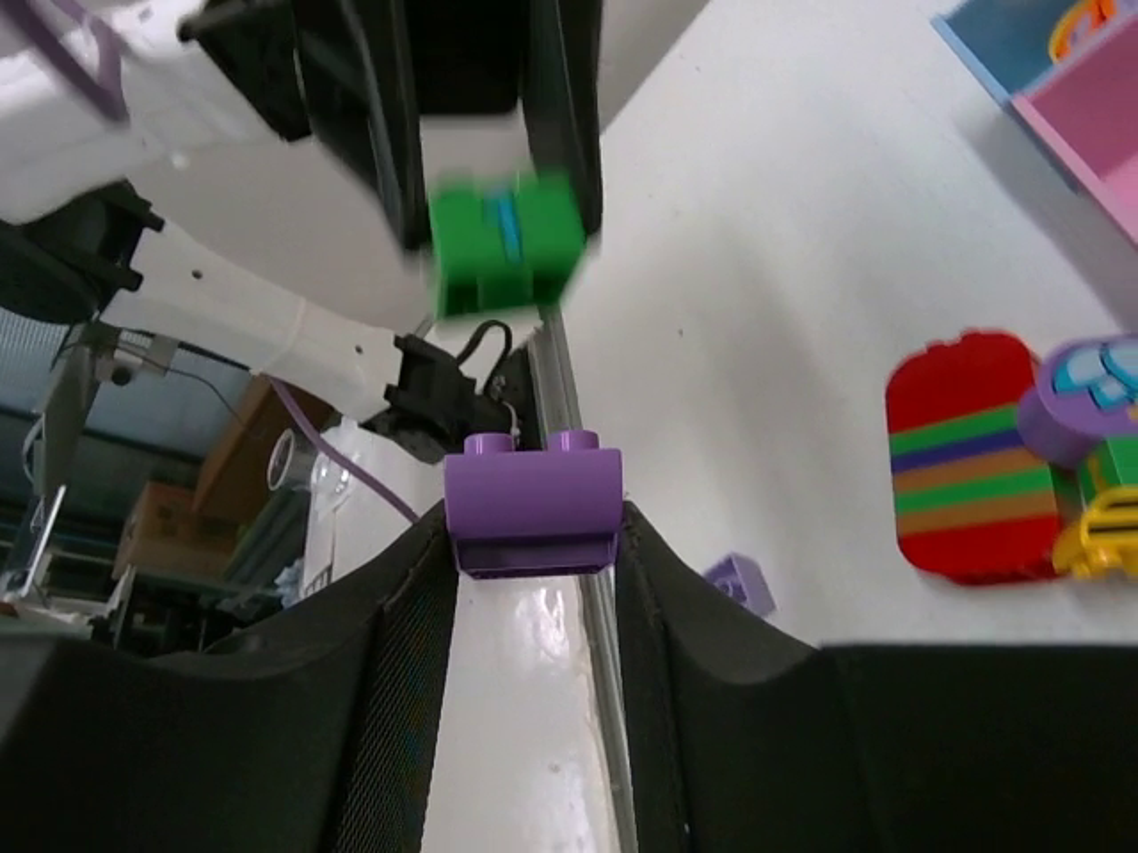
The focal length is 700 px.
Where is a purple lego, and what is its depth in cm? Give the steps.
Location: (536, 514)
Edges: (444, 508), (620, 501)
Size in the image = √((620 - 444)² + (508 - 501)²) = 176 px
Physical size ≈ 3.1 cm
Depth = focal length × physical size / size in the image = 700 × 3.1 / 176 = 12.3 cm
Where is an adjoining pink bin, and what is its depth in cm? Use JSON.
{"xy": [1080, 107], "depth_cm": 28.2}
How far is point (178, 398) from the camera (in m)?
4.047
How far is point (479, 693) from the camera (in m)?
0.578
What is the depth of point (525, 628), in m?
0.554
